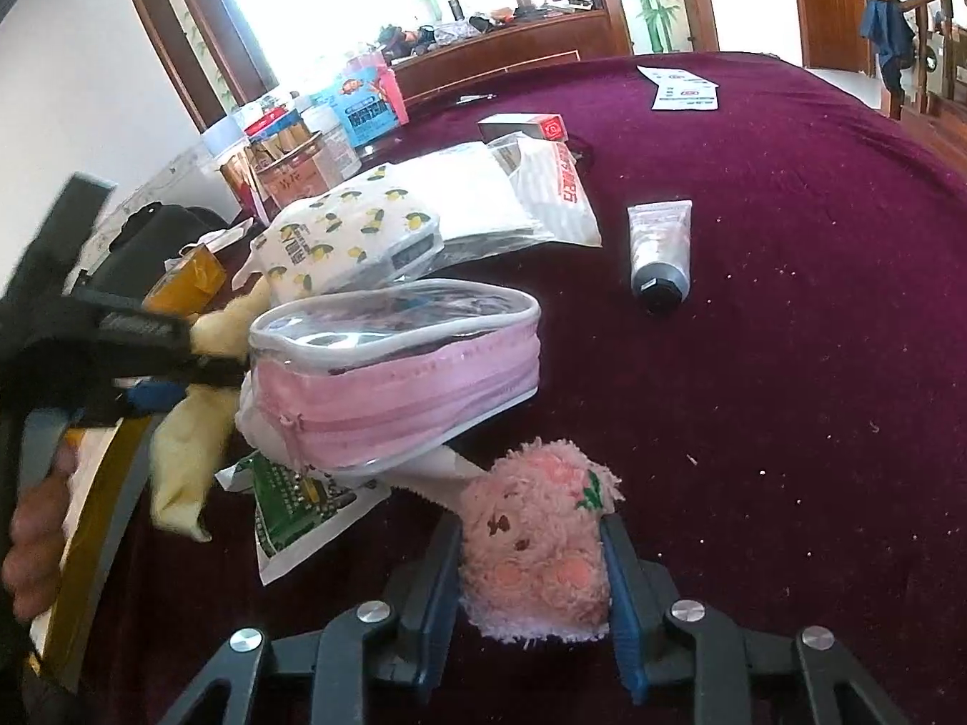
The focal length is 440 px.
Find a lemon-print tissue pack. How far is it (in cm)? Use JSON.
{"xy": [345, 237], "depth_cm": 15.4}
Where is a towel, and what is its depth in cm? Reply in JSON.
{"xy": [184, 459], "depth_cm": 16.1}
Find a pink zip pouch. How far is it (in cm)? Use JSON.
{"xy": [396, 374], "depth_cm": 11.0}
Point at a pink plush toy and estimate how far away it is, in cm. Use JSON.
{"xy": [535, 554], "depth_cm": 10.0}
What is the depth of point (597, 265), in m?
0.207
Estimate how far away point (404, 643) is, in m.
0.070
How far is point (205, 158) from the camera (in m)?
1.210
